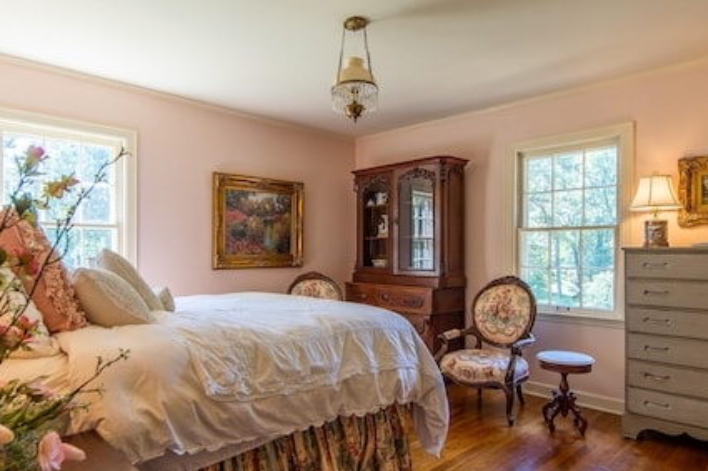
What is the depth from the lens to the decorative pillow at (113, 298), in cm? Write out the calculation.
Opposite edges: (74, 274), (153, 319)
Real span across the view ≈ 33.5 cm
Apparent span = √((153 − 74)² + (319 − 274)²) = 91 px
Focal length ≈ 480 px
Depth = focal length × real span ÷ apparent span = 480 × 33.5 ÷ 91 = 176.7 cm
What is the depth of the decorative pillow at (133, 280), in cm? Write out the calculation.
Opposite edges: (99, 254), (172, 309)
Real span across the view ≈ 41.6 cm
Apparent span = √((172 − 99)² + (309 − 254)²) = 91 px
Depth = focal length × real span ÷ apparent span = 480 × 41.6 ÷ 91 = 219.4 cm
